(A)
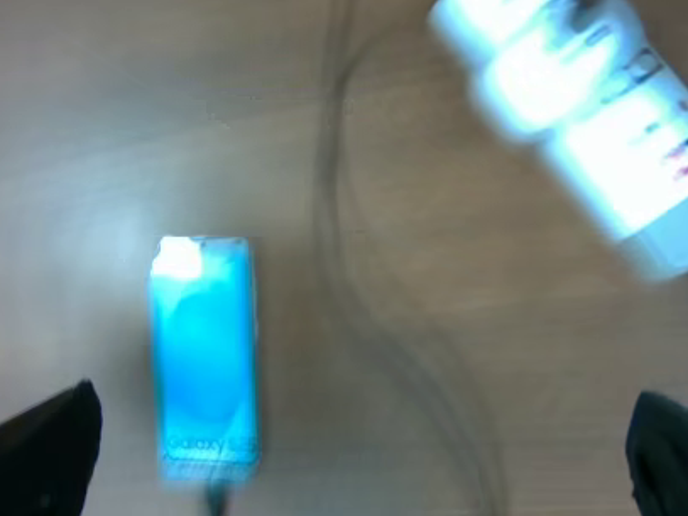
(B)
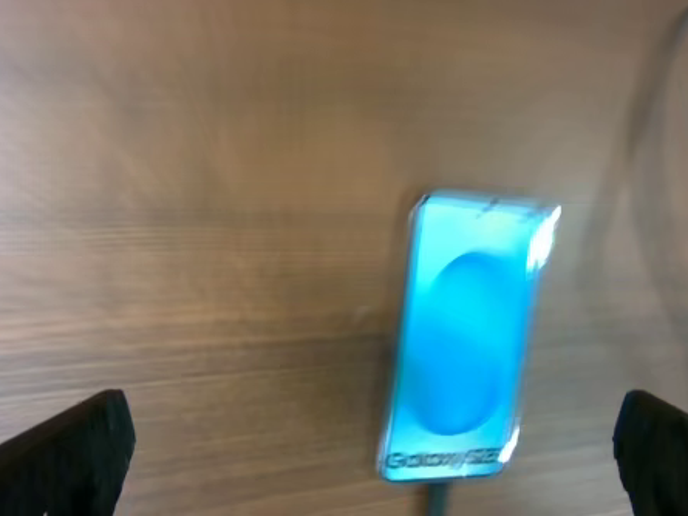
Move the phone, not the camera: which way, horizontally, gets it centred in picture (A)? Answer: right
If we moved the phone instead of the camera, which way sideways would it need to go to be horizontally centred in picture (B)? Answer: left
